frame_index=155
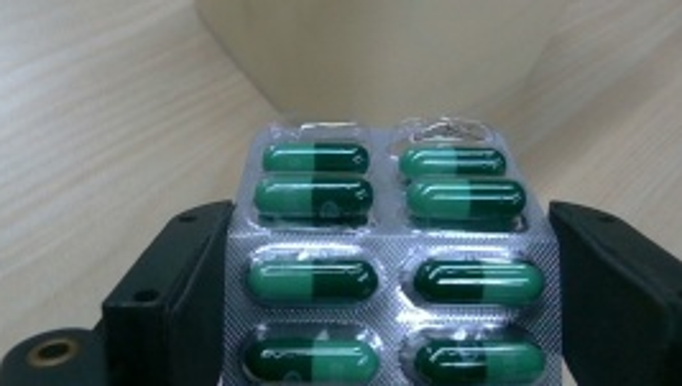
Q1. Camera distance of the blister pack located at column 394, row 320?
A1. 84 mm

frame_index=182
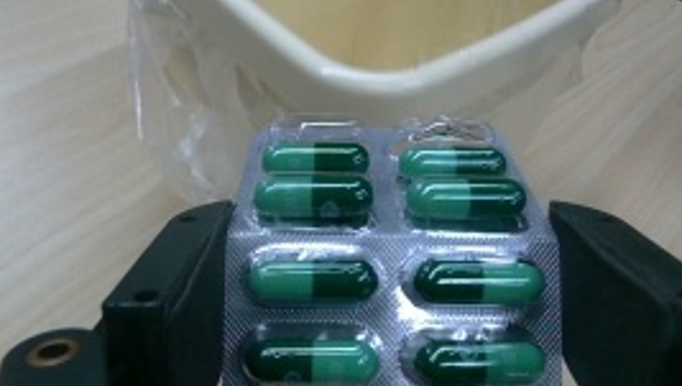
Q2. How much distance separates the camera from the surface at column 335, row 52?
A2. 336 mm

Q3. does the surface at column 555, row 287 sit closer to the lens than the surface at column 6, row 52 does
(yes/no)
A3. yes

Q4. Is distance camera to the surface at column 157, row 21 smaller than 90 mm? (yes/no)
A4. no

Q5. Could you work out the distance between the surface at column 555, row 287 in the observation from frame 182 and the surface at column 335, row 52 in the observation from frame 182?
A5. 270 mm

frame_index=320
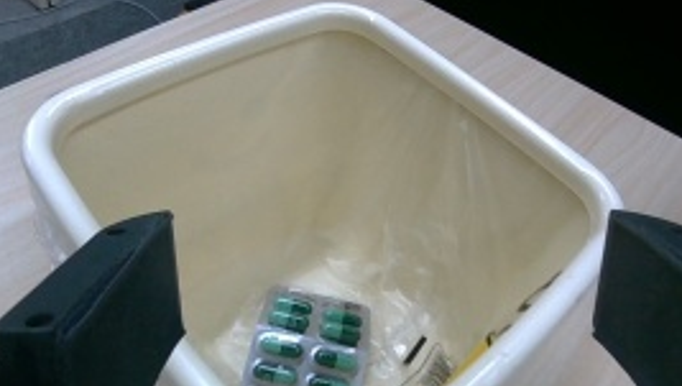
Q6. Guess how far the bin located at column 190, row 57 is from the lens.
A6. 209 mm

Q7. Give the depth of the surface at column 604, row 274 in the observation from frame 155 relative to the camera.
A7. 79 mm

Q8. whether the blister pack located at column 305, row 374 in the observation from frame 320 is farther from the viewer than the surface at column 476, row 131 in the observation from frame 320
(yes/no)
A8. yes

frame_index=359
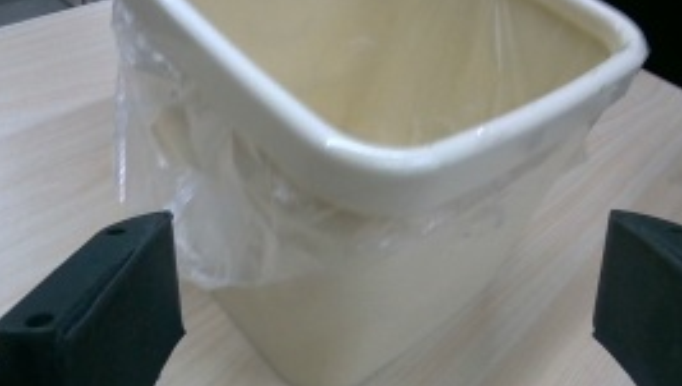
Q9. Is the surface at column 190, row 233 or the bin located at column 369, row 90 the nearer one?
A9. the surface at column 190, row 233

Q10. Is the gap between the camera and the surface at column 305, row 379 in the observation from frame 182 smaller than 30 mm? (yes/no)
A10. no

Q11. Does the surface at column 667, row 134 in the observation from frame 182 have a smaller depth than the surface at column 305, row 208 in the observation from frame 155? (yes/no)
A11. no

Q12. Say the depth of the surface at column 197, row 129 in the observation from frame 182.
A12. 225 mm

